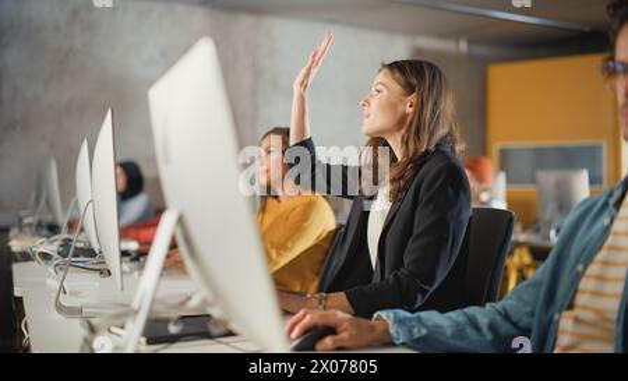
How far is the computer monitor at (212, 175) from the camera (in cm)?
78.7
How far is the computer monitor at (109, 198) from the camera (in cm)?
141.5
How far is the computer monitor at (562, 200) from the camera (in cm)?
359.6
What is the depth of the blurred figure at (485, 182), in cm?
366.4
